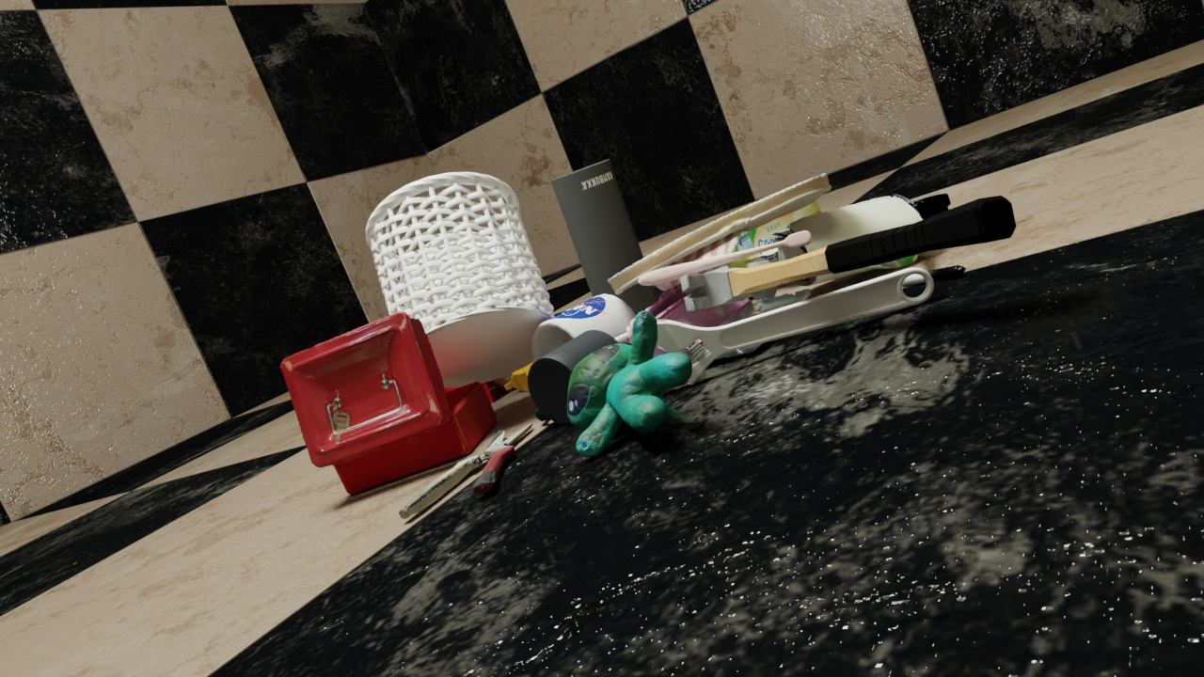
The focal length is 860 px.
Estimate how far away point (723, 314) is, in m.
0.894
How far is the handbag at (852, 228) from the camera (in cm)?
94.0
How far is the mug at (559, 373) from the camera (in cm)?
87.1
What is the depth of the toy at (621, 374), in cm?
72.5
